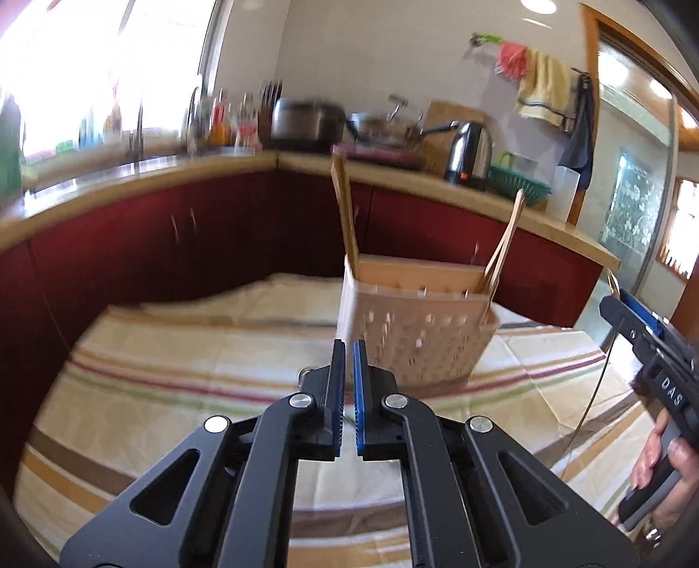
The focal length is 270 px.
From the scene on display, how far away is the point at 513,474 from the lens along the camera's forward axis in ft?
0.159

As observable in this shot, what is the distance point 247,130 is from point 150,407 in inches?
41.55

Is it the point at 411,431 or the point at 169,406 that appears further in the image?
the point at 169,406

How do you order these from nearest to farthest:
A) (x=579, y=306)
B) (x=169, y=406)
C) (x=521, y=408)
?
(x=169, y=406), (x=521, y=408), (x=579, y=306)

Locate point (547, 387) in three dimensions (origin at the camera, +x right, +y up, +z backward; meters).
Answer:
(0.309, -0.165, -0.312)

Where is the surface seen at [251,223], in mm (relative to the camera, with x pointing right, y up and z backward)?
(-317, 188, -814)

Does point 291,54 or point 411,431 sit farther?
point 291,54

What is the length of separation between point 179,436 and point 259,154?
885mm

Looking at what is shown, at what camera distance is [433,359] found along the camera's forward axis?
26.9 centimetres

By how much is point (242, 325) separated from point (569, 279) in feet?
2.656

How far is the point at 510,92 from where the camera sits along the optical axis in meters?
0.808

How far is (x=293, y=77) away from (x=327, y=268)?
47.32 inches

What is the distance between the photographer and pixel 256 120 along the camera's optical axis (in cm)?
96.2

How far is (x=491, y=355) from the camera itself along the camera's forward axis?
14.70 inches

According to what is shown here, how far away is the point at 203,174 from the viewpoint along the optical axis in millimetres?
563

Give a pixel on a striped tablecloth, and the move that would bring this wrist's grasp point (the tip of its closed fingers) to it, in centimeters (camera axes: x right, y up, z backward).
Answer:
(174,363), offset (-21.7, -6.6, -14.1)

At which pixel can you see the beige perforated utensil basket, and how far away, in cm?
[415, 332], 24.3 cm

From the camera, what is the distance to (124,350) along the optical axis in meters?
0.261

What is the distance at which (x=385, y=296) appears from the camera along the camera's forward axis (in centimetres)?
21.8
